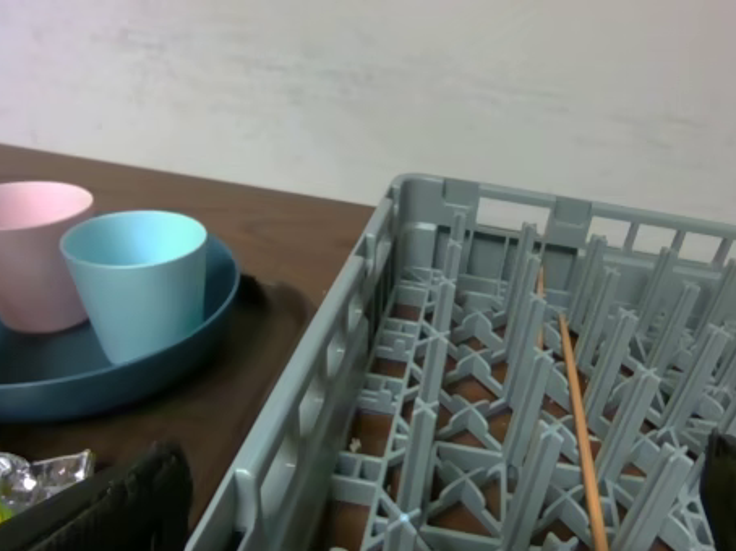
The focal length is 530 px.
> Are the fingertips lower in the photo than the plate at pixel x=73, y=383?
yes
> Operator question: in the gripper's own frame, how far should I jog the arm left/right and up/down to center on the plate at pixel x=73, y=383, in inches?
7.1 inches to the left / 3.1 inches down
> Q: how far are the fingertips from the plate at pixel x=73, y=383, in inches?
about 9.5 inches
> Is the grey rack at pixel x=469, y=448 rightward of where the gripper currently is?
yes
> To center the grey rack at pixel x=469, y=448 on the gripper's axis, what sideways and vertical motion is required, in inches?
0.7 inches to the right / 5.2 inches down
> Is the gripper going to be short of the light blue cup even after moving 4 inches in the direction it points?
yes
